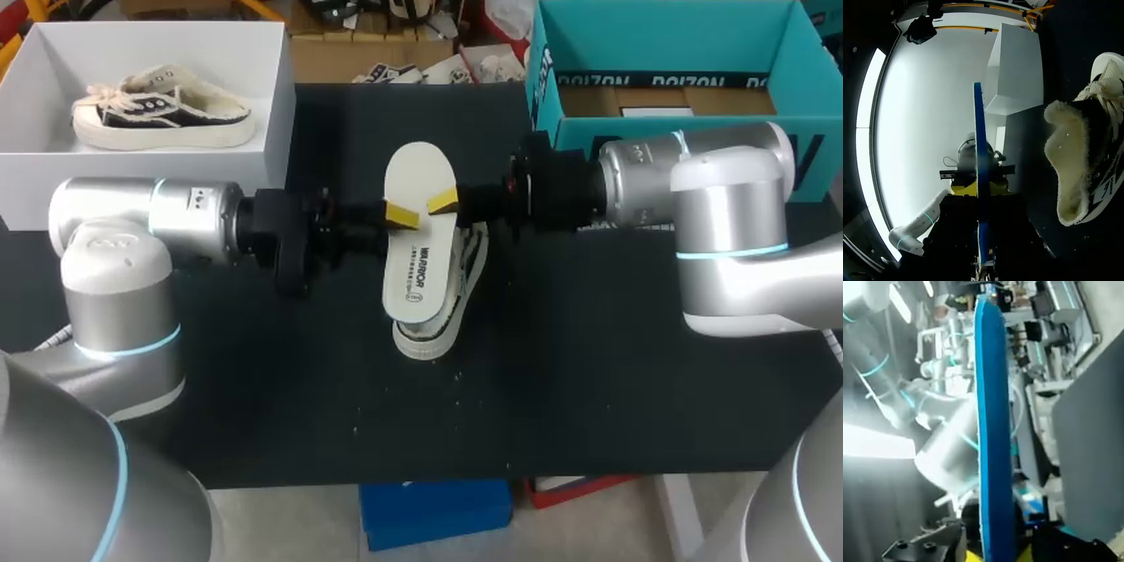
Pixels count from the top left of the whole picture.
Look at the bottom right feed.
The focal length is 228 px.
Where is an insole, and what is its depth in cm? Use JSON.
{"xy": [990, 451], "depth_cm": 7.3}
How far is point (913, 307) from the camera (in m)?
4.620
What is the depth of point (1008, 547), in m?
0.075
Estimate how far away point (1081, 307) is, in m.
1.521
